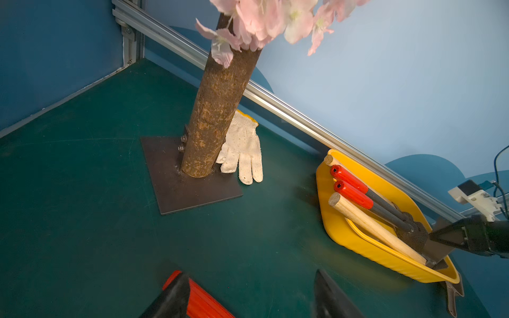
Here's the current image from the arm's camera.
Which side of the wooden handle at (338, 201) is the brown trunk not on, right or left?
right
Rejecting the object shown higher in the frame, which of the wooden handle or the brown trunk would be chosen?
the wooden handle
Suppose a cable pulls the wooden handle and the brown trunk toward the lens at the same speed. Does the brown trunk arrive first?
yes
If I tell you to grab whichever is farther left in the image, which do you take, the white work glove or the wooden handle?
the white work glove
Trimming the image from the bottom edge upward, which of the white work glove or the wooden handle stays visible longer?
the white work glove
Cropping away the lower part of the picture bit by bit, which of the brown trunk or the white work glove is the last to remain?
the brown trunk
